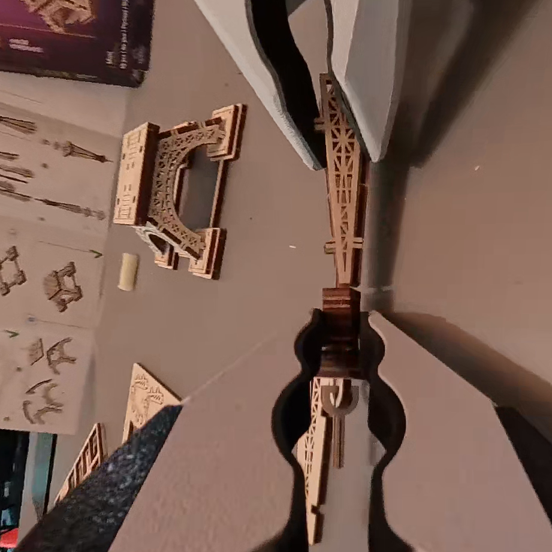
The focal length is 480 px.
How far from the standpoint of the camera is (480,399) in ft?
0.298

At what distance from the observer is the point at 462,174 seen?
0.132 meters

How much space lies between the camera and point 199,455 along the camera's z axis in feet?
0.271

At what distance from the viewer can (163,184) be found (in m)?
0.256

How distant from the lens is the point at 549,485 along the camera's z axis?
69mm

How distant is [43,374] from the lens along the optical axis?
1.384 ft

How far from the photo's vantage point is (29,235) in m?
0.434

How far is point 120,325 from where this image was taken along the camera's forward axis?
0.388 metres
